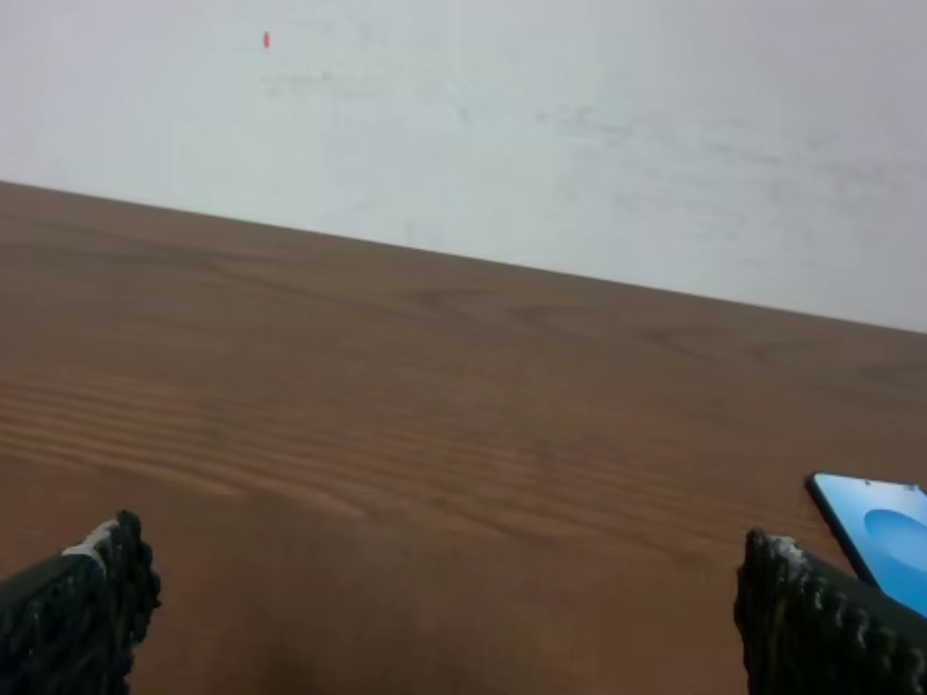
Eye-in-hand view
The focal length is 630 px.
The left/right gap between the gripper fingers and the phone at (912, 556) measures 25.2 centimeters to the right.
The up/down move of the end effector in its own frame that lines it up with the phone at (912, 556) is 17.9 centimeters down.
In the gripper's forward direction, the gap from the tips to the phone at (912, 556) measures 18.4 centimeters.
